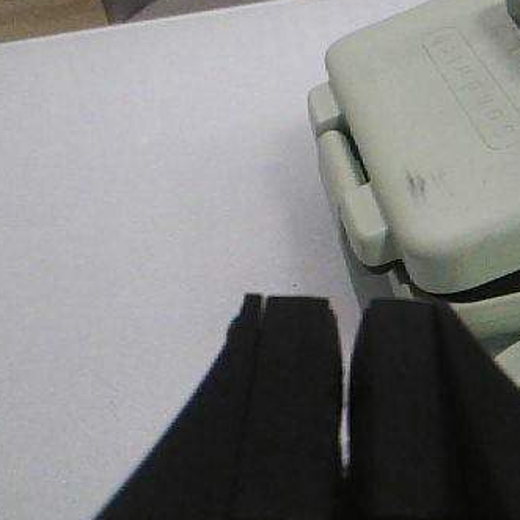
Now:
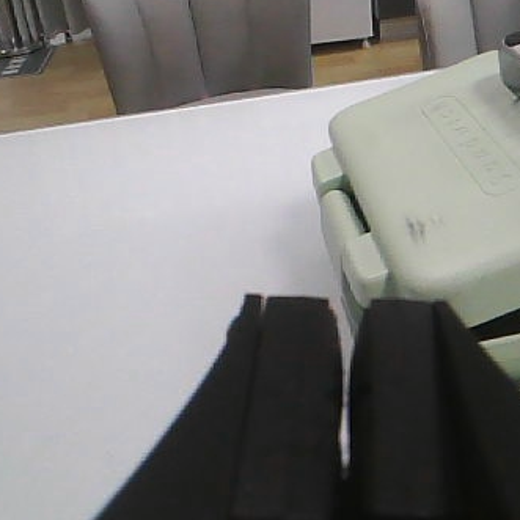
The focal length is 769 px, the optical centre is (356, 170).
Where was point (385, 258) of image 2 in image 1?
[385, 214]
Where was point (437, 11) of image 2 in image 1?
out of view
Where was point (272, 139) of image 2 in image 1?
[265, 53]
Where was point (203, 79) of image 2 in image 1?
out of view
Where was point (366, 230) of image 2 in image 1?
[365, 179]
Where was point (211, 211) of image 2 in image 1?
[204, 136]
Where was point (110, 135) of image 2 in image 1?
[97, 48]
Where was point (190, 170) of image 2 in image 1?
[182, 89]
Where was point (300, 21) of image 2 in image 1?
out of view
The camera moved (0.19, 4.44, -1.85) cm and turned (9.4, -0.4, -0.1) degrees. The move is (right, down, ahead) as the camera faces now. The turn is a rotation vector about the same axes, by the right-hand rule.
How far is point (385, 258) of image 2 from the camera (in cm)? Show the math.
Match in image 1: (385, 214)
Lens distortion: small
Corrected for the turn = (385, 214) rotated by (-9.4, 0.4, 0.1) degrees = (391, 343)
Disparity in y = 343 - 258 = 85 px
Pixels from centre = 343 - 170 = 173 px
Depth = (focal length * move down - pixels from centre * move ahead) / disparity = (769 * 4.44 - 173 * (-1.85)) / 85 = (3414.36 - (-320.05)) / 85 = 3734.41 / 85 = 43.9 cm
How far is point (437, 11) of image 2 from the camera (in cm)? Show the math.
Match in image 1: out of view, so can't triangulate
Depth by eye: about 134.1 cm
